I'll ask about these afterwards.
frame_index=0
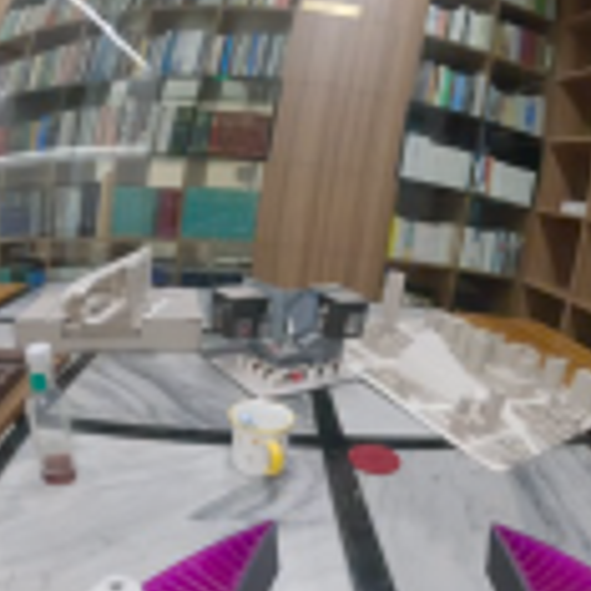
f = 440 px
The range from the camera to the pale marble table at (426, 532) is fifty-two centimetres.
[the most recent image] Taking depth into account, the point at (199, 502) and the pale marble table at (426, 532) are thirty-two centimetres apart.
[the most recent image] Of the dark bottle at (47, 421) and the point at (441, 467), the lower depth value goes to the dark bottle at (47, 421).
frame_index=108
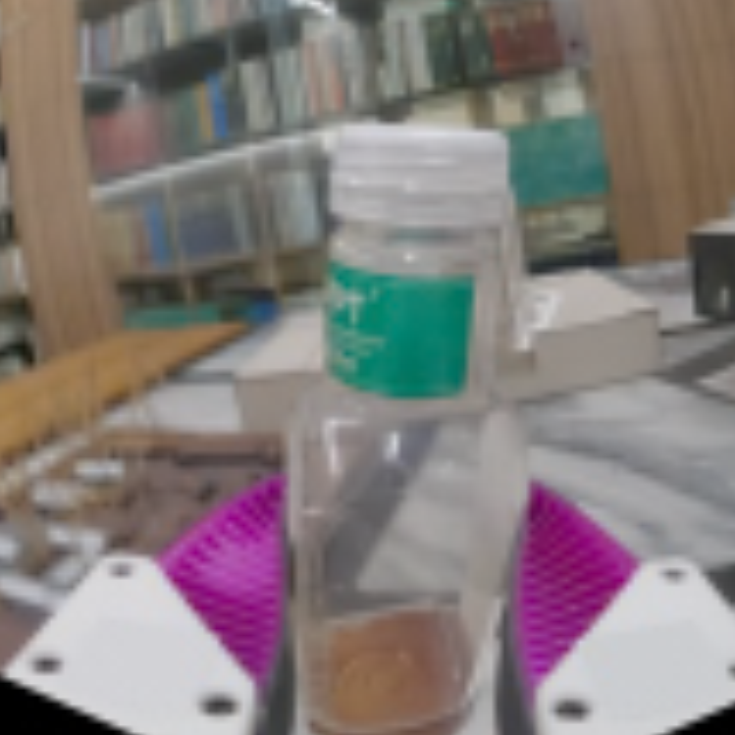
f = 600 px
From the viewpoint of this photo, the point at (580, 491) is fifty centimetres away.
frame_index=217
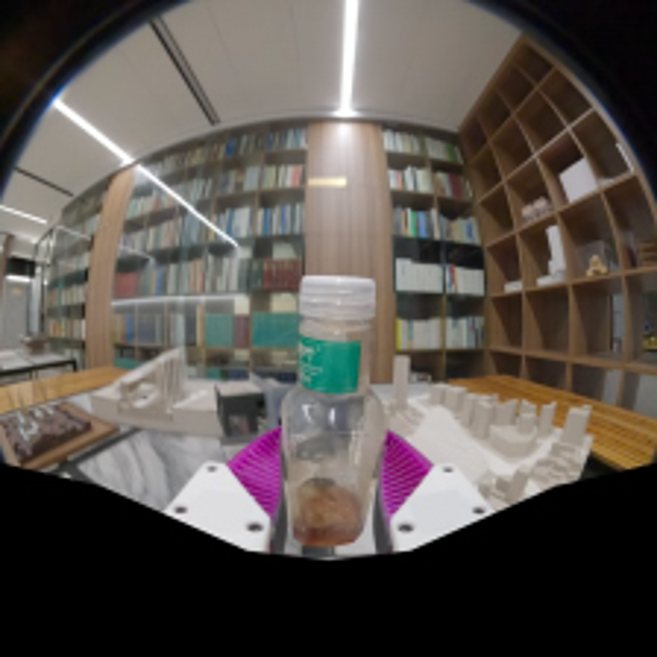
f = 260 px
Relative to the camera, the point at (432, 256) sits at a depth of two hundred thirty-five centimetres.
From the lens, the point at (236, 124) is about two hundred two centimetres away.
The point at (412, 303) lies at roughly two hundred thirty-one centimetres from the camera.
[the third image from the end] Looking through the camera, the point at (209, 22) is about two hundred thirty-one centimetres away.
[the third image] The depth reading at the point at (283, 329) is two hundred eleven centimetres.
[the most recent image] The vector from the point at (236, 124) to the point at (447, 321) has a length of three hundred five centimetres.
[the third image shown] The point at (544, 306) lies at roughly one hundred fifty-five centimetres from the camera.
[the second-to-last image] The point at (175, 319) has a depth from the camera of two hundred sixty-nine centimetres.
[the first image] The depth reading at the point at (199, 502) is fifty-six centimetres.
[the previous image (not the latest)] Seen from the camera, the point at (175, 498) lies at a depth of fifty-four centimetres.
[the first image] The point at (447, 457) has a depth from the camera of seventy-two centimetres.
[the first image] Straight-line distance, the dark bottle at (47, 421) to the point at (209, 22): two hundred fifty-nine centimetres.
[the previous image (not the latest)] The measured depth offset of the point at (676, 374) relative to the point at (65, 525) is nineteen centimetres.
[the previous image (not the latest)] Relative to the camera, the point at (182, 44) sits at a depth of two hundred twenty-four centimetres.
